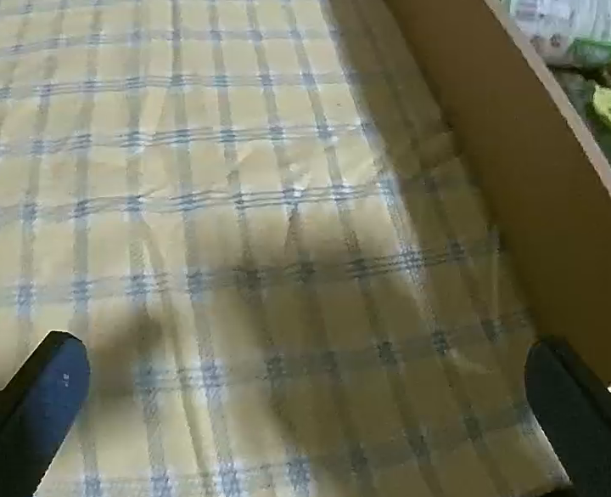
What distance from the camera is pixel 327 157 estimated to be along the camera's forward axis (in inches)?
11.91

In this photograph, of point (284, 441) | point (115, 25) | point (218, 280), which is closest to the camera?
point (284, 441)

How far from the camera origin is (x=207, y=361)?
229 mm

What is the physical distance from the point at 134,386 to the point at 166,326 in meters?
0.032

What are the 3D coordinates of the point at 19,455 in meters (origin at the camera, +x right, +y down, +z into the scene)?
(-0.048, 0.037, 0.075)

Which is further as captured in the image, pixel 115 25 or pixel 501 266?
pixel 115 25

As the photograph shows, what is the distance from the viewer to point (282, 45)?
1.140ft

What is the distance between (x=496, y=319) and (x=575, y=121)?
0.110 m

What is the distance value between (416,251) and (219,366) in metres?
0.123

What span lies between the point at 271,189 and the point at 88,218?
0.328 ft

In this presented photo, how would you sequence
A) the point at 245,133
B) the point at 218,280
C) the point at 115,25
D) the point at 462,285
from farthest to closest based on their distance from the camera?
the point at 115,25, the point at 245,133, the point at 462,285, the point at 218,280

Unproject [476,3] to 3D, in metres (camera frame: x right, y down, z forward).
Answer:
(0.102, -0.142, 0.274)

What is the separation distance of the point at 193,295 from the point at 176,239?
3.2 centimetres

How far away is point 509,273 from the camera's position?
0.926 feet

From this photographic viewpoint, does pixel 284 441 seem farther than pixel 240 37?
No

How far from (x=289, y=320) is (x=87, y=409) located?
0.102 meters

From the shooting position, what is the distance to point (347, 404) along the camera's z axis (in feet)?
0.756

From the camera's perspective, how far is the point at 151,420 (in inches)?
8.31

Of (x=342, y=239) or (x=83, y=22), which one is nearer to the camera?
(x=342, y=239)

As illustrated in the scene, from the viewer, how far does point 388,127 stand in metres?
0.325

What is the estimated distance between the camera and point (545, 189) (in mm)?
248

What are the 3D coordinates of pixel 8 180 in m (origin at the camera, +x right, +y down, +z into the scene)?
(-0.165, -0.034, 0.255)

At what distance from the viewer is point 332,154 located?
1.001 feet
